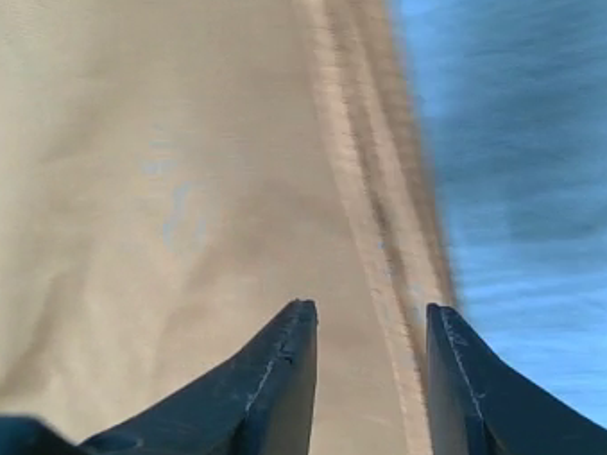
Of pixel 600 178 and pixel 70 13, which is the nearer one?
pixel 600 178

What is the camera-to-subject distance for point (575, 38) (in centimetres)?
13.2

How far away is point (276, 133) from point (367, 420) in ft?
0.302

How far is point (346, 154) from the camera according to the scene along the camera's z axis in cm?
17.0

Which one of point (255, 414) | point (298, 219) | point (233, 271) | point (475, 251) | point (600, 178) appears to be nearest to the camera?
point (255, 414)

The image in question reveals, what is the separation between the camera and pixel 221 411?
0.089m

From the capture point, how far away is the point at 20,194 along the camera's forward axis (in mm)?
237

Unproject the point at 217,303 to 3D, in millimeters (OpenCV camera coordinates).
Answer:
(-26, 23, 217)

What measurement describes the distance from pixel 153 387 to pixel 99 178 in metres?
0.081

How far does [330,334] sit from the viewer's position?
201 millimetres

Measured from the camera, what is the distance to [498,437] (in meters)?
0.075

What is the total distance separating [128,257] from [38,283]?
49 mm

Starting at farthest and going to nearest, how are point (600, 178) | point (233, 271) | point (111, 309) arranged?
point (111, 309), point (233, 271), point (600, 178)

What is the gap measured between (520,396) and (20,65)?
174 mm

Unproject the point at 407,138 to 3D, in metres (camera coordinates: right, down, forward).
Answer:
(0.024, -0.020, 0.160)

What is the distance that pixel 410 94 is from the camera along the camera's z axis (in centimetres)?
15.5

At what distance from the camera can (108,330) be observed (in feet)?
0.820

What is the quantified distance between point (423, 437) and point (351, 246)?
65mm

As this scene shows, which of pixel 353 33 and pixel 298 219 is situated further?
pixel 298 219

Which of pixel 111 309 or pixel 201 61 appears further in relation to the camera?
pixel 111 309

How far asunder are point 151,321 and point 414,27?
137mm

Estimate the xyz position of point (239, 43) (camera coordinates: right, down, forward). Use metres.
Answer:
(-0.015, -0.044, 0.170)

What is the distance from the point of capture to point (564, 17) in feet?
0.432
